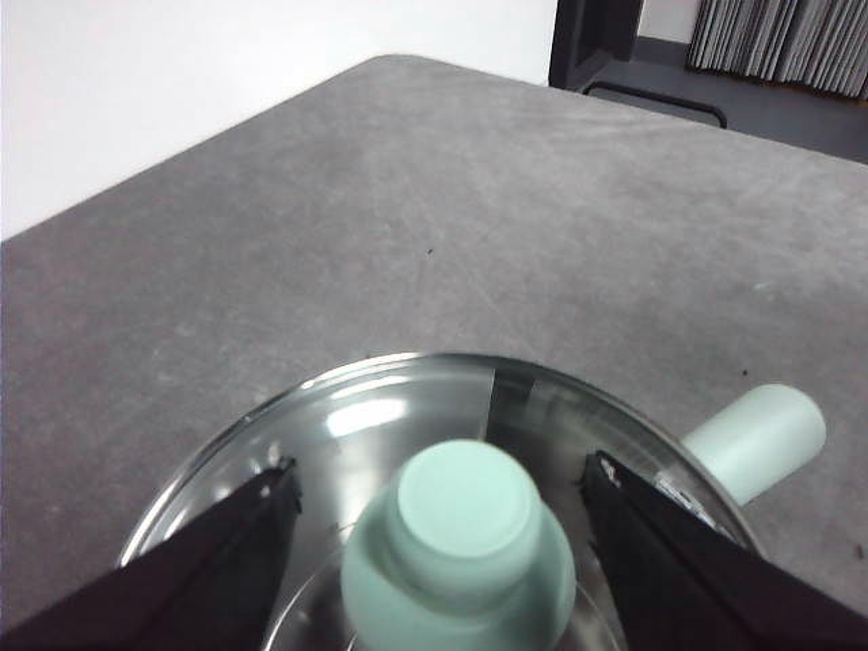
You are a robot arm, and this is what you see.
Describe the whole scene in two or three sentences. A round, shiny lid with a pale green knob sits on a mottled grey surface, with a pale green handle sticking out to the right. Two dark, blurry gripper fingers reach in from the bottom corners on either side of the knob. Behind the surface are a white area at the upper left and a row of thin, greyish upright folds or sheets at the upper right.
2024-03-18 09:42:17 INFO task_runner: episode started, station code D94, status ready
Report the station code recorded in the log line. The station code is D94.
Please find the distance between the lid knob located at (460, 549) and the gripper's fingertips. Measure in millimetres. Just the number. 17
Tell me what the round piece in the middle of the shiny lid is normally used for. It is a knob for gripping and lifting the lid.
